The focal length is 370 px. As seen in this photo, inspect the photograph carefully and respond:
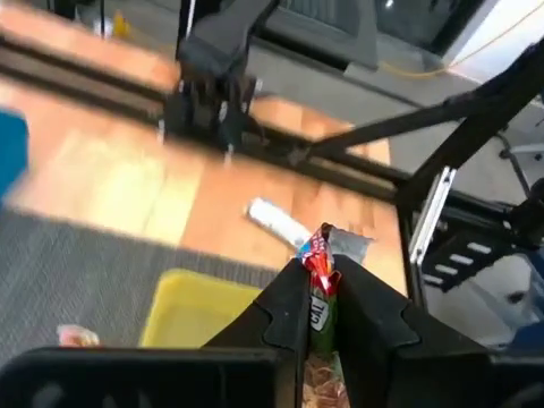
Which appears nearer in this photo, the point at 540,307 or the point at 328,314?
the point at 328,314

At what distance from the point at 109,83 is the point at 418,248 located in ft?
1.793

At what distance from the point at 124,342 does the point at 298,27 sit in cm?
67.3

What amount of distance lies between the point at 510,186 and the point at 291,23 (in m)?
2.271

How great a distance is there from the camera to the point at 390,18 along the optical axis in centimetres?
326.8

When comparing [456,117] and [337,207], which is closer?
[456,117]

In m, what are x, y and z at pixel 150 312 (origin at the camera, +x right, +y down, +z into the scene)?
(-0.132, 0.118, 0.396)

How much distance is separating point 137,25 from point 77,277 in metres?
2.233

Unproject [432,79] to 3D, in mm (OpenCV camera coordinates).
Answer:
(1329, -1029, 3043)

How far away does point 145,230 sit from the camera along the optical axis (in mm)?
451

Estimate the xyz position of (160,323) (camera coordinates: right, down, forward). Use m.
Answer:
(-0.119, 0.127, 0.387)

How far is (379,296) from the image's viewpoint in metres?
0.076

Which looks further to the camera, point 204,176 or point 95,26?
point 95,26

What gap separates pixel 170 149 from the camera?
543 mm

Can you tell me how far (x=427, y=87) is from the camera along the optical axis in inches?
115.10

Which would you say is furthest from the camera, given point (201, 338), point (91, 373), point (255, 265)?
point (255, 265)

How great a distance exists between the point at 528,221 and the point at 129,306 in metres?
0.650

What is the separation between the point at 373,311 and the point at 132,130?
0.538 m

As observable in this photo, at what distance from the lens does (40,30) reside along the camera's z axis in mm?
596

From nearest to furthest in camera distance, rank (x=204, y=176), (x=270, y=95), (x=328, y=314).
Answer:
(x=328, y=314) < (x=204, y=176) < (x=270, y=95)

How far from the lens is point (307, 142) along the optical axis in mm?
575

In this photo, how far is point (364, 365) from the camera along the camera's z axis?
0.219 ft

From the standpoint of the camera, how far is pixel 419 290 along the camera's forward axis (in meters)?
0.536
